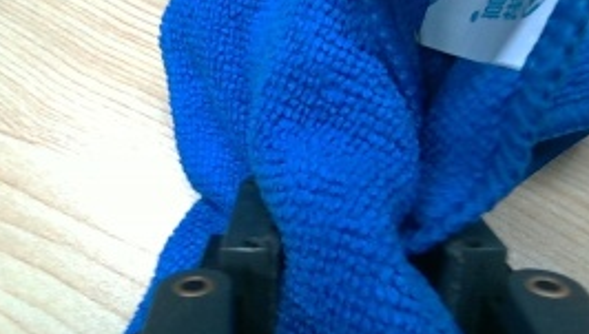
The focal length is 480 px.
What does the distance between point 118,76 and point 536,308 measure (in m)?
0.132

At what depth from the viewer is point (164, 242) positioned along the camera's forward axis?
0.383ft

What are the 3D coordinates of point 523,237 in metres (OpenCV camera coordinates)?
(0.054, 0.017, 0.112)

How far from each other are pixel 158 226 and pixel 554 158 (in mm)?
102

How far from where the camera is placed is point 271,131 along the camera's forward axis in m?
0.082

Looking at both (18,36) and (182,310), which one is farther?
(18,36)

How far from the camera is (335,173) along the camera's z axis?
7.6 cm

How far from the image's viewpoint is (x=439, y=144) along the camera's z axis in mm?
85

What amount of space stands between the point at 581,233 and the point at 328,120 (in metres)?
0.073

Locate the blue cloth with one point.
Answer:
[333,124]

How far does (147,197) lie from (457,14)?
3.45 inches

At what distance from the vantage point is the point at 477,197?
3.03 inches

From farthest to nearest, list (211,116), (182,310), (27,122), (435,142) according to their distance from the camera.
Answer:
(27,122), (211,116), (435,142), (182,310)

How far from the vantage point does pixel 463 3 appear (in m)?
0.082

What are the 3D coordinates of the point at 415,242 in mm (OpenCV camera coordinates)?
(20, 13, 79)

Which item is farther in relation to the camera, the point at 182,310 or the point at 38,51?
the point at 38,51

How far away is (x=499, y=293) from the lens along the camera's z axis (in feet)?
0.235

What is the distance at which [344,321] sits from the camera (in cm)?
6.9
